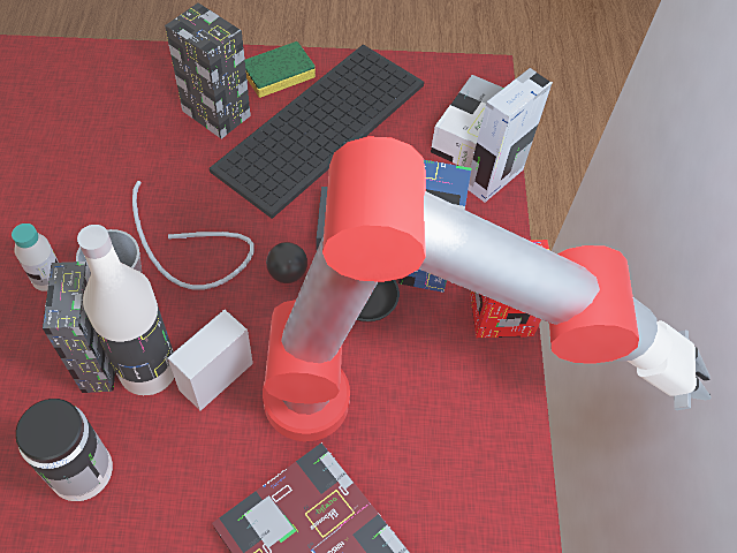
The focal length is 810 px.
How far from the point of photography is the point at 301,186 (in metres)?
1.19

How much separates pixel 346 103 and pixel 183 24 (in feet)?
0.92

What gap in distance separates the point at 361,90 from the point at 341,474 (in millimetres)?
628

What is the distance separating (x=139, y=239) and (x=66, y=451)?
393mm

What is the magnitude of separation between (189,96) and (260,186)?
0.610ft

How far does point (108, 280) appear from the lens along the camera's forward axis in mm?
827

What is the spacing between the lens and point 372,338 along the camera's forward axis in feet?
3.55

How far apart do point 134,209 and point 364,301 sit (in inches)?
21.23

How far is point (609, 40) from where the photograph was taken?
2738mm

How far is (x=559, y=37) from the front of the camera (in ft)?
8.98

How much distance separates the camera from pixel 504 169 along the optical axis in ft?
3.87

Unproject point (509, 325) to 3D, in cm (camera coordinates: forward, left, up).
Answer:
(106.4, -18.3, -6.4)

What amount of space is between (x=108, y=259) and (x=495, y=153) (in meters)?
0.56

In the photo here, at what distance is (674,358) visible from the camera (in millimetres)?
874

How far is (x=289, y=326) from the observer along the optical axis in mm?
842

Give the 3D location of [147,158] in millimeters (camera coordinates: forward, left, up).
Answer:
(1224, 337, 181)

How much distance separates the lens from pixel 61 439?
836 millimetres

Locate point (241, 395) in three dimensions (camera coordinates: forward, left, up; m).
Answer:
(1.028, 0.162, -0.152)
